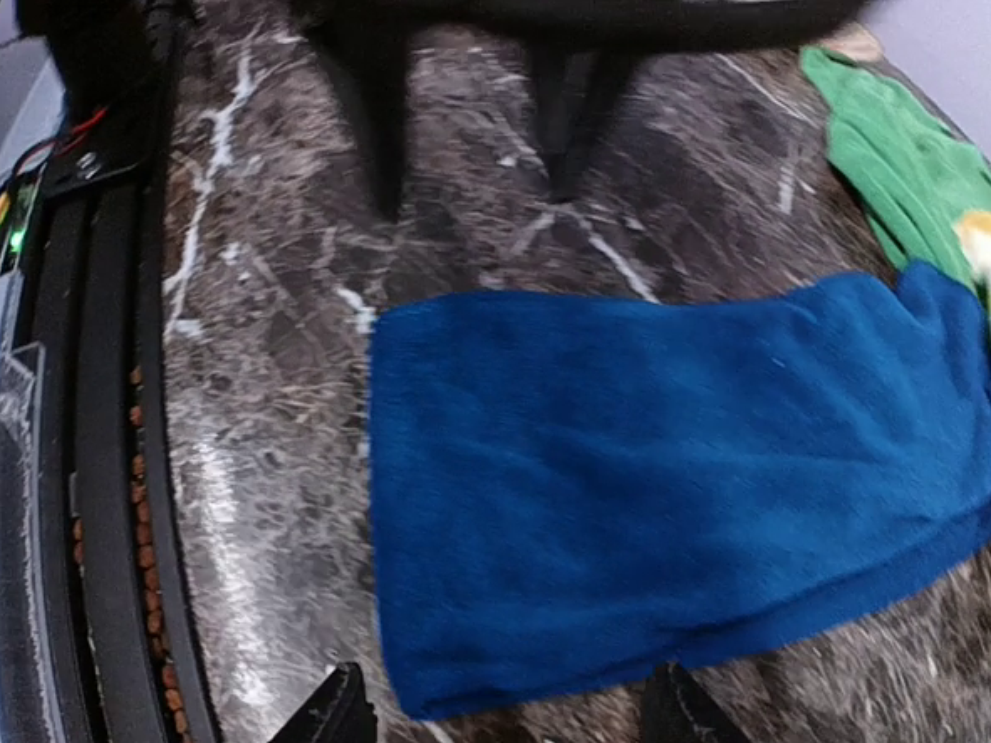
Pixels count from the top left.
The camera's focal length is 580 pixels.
Q: Direction to move the royal blue towel near (624, 487) so it's aligned with the gripper (right/left, image frame)?
A: Left
Q: gripper needs to line up with the green towel near (918, 180) — move left or right?
A: Right
Q: Look at the green towel near (918, 180). Is the royal blue towel near (624, 487) farther from the camera than that, or closer?
A: Closer
Q: The green towel near (918, 180) stays where it is. Does the royal blue towel near (624, 487) need to move up or down in the image to get there?
A: Up
